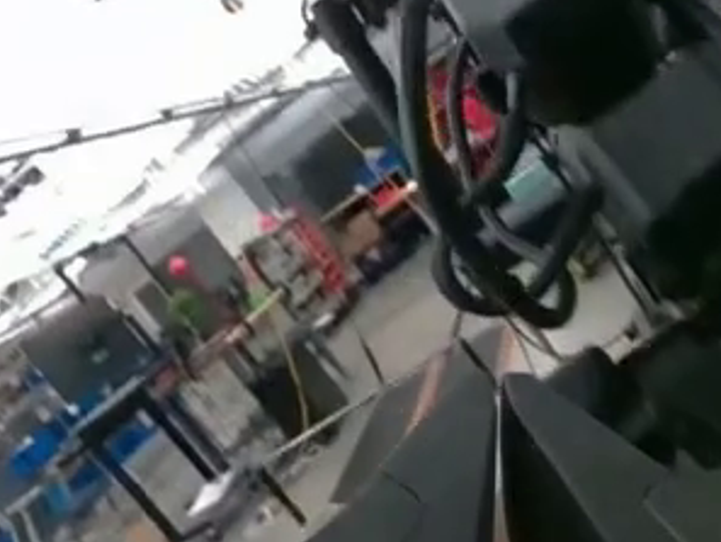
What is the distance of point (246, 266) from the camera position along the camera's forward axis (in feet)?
14.692

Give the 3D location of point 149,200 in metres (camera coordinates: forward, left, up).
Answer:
(4.459, 1.162, 0.391)

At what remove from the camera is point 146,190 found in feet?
14.636

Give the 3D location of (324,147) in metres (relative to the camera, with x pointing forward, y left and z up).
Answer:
(4.528, 0.201, 0.708)

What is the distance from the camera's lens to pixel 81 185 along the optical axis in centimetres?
442.3

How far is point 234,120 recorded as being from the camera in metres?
4.504

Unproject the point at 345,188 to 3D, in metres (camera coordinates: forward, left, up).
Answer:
(4.526, 0.076, 0.473)

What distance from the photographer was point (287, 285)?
4488 millimetres

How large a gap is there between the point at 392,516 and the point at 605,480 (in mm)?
21

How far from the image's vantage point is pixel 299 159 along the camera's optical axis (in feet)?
14.826

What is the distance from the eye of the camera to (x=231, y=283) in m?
4.465

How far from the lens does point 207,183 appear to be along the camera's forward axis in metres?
4.489

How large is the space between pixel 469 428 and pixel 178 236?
177.07 inches

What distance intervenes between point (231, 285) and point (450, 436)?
4.441 meters

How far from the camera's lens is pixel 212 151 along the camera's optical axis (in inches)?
176.93

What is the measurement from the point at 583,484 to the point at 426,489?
14mm
